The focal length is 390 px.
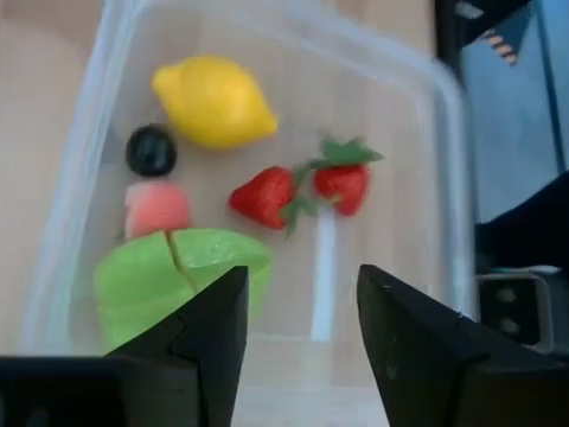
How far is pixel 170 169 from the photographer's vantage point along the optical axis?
18.0cm

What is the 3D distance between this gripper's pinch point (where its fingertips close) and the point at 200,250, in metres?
0.06

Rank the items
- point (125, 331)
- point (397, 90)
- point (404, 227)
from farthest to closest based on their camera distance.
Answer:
point (397, 90) → point (404, 227) → point (125, 331)

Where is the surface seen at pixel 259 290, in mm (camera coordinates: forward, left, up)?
(166, 11, -33)

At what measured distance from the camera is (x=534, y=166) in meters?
1.31

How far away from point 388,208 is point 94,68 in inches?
7.55

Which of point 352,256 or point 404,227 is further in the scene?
point 404,227

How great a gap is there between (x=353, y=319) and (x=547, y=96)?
1.61 meters

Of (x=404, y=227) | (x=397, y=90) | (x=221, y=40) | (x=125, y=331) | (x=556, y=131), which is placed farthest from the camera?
(x=556, y=131)

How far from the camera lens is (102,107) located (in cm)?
18.9

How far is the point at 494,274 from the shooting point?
26.6 cm

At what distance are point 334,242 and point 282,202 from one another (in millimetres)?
46

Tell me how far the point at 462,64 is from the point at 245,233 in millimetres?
229

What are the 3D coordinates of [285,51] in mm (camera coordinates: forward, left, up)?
(249, 0, 105)

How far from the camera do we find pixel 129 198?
0.16 metres

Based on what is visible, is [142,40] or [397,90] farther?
[397,90]

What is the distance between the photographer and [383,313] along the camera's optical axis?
0.272 ft

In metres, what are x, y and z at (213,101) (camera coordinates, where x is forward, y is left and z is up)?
(0.172, 0.032, 0.051)

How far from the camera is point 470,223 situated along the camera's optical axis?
0.939 ft

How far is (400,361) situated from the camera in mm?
75

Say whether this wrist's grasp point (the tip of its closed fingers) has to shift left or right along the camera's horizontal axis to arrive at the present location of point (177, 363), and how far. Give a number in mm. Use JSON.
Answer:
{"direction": "left", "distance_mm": 21}

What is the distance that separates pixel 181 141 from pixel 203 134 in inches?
1.07

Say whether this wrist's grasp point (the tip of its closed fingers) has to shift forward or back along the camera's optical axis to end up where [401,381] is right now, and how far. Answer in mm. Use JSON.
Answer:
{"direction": "back", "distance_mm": 35}

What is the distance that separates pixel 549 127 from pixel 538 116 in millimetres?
60

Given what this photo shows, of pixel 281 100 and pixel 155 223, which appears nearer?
pixel 155 223

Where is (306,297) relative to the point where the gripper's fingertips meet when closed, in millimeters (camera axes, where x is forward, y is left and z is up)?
(105, -7, -27)

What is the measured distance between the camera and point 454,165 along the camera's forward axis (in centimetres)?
29.3
